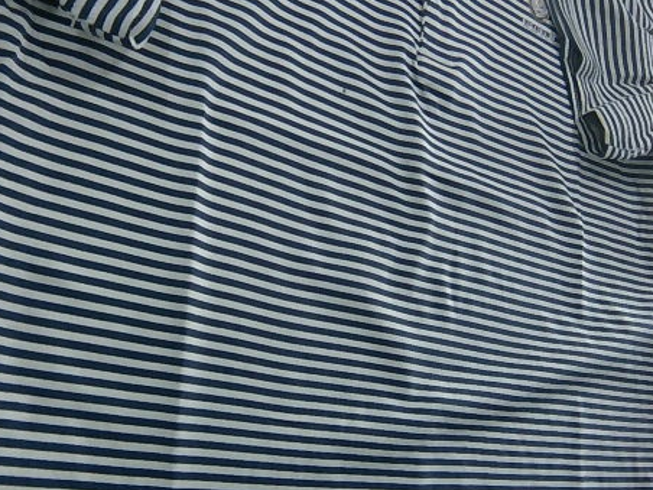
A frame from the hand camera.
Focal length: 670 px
Input: Let me know the depth of the shirt near (324, 279). No need to be exact.
Output: 32 centimetres
Input: please estimate depth for the point at (267, 194)
No need to be exact.
Output: 31 centimetres
Input: Is the point at (587, 252) more remote from the camera than the point at (78, 337)? Write 1 for yes and 0 for no.
Output: 1
Input: Report the depth value at the point at (172, 67). No need to be exact.
Output: 29 centimetres
